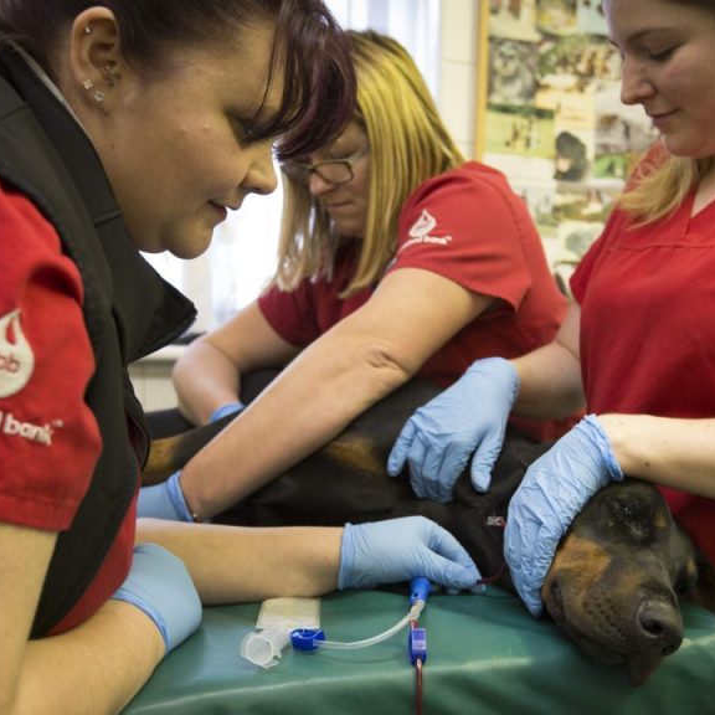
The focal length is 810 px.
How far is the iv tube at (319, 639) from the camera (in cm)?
90.6
